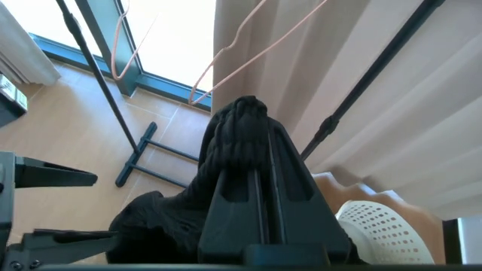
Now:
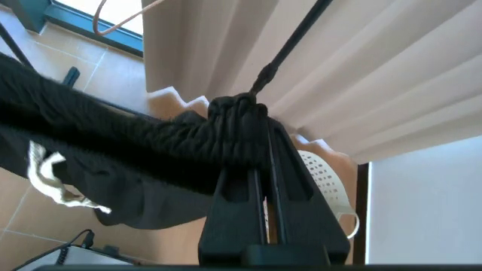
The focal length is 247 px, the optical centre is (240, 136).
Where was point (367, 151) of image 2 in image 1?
[450, 206]
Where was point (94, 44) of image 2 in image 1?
[170, 102]
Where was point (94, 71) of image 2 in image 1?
[168, 124]
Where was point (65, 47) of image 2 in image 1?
[148, 106]
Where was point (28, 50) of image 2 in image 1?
[122, 110]
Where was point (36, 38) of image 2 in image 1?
[128, 100]
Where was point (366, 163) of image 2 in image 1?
[453, 220]
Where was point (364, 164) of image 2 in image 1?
[450, 220]
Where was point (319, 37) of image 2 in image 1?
[380, 86]
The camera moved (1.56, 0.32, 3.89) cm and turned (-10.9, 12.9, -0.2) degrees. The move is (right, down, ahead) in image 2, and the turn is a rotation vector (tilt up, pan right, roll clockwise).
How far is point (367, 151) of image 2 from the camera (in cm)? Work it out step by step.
Match in image 1: (450, 206)
Lens distortion: small
Without the rotation = (450, 206) rotated by (10.9, -12.9, 0.2) degrees = (364, 152)
Disparity in x = 364 - 367 = -3 px, too small to triangulate
Depth ≈ 147.1 cm
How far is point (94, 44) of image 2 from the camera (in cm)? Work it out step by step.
Match in image 1: (170, 102)
Lens distortion: small
Without the rotation = (170, 102) rotated by (10.9, -12.9, 0.2) degrees = (99, 46)
Disparity in x = 99 - 94 = 5 px, too small to triangulate
Depth ≈ 131.8 cm
